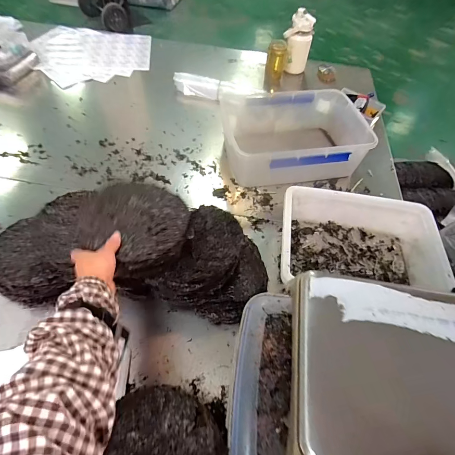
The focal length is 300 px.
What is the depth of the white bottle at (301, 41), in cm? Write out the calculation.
Endpoints: (305, 8), (287, 73)
Physical size ≈ 28.3 cm
Apparent size = √((305 − 287)² + (73 − 8)²) = 67 px
Distance from the camera = focal length × physical size / apparent size = 300 × 28.3 / 67 = 126.7 cm
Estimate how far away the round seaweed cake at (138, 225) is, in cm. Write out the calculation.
Endpoints: (77, 225), (188, 225)
Physical size ≈ 20.9 cm
Apparent size = 188 − 77 = 111 px
Distance from the camera = focal length × physical size / apparent size = 300 × 20.9 / 111 = 56.5 cm
